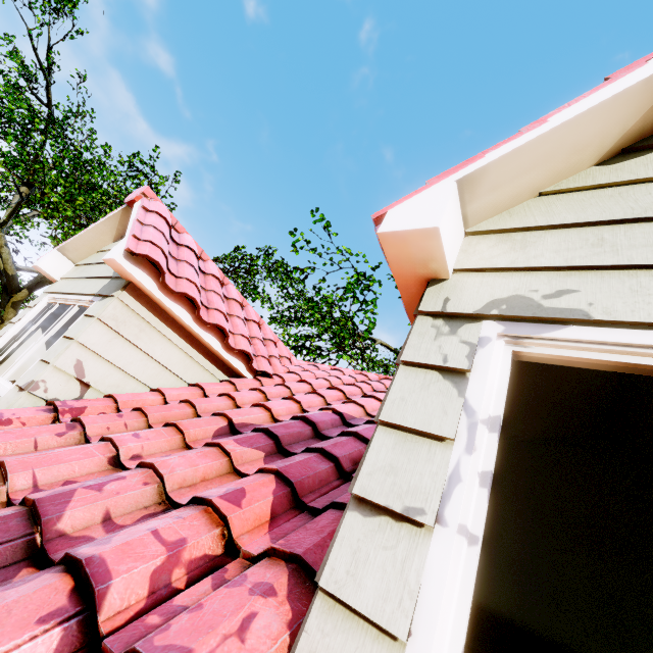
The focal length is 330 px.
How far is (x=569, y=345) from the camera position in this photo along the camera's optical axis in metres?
1.05

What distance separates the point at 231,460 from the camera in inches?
77.7

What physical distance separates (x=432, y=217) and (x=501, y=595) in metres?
7.15

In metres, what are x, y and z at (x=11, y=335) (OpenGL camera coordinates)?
(-3.64, -0.10, -3.77)

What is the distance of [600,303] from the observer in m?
1.07

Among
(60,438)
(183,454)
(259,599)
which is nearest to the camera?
(259,599)

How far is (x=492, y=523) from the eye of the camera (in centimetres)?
536

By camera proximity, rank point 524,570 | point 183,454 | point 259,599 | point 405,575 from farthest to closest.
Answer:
1. point 524,570
2. point 183,454
3. point 259,599
4. point 405,575

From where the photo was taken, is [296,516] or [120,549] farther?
[296,516]

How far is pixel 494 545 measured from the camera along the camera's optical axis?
5.45 m

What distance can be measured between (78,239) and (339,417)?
4080 millimetres

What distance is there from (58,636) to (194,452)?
105 centimetres

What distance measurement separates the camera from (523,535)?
5.10 m

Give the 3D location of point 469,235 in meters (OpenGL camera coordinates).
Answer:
(0.68, 0.44, -1.56)

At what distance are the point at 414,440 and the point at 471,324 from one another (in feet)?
1.62

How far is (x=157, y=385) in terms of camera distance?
135 inches

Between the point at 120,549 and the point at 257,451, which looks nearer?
the point at 120,549

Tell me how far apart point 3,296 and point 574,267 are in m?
14.4

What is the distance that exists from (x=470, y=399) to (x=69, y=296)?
4.26 metres

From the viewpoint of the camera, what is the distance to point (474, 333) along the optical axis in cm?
121

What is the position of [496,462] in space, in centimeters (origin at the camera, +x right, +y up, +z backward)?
(263, -211, -505)

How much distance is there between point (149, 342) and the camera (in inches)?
131

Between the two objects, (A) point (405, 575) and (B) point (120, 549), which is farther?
(B) point (120, 549)
